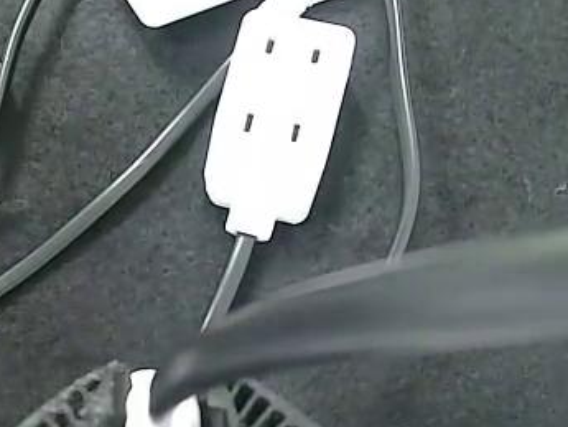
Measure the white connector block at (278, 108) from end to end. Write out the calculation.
Actual size ≈ 5.7 cm
Edges: (247, 234), (301, 18)
Apparent size = √((301 - 247)² + (234 - 18)²) = 223 px
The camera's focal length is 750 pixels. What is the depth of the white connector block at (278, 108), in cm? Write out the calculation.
Distance = focal length × actual size / apparent size = 750 × 5.7 / 223 = 19.2 cm
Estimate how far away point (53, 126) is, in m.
0.209
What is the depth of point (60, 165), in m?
0.206
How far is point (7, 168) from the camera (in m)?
0.207
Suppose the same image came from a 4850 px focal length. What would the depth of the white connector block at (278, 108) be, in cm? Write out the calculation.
Distance = focal length × actual size / apparent size = 4850 × 5.7 / 223 = 124.0 cm
